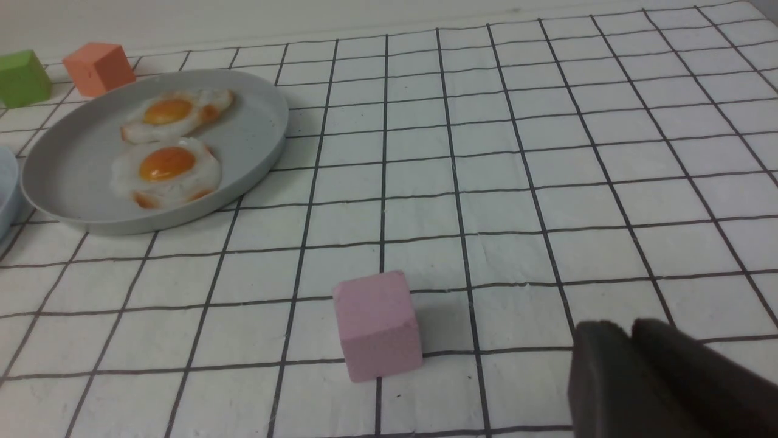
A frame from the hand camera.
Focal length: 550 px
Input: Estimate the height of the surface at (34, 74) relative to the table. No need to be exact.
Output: About 1 inch.
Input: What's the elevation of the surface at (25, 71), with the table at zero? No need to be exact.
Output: About 1 inch.
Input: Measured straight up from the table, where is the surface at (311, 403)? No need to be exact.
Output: About 0 inches.
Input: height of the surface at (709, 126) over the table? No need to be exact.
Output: About 0 inches.
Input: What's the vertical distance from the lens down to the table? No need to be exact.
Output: About 9 inches.
